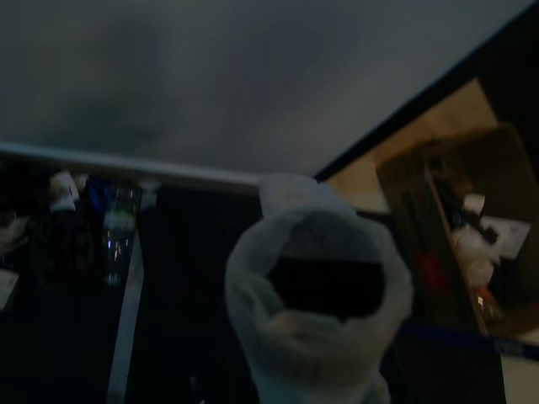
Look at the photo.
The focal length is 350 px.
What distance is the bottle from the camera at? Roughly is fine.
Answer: 23 inches
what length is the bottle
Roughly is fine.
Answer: 7 inches
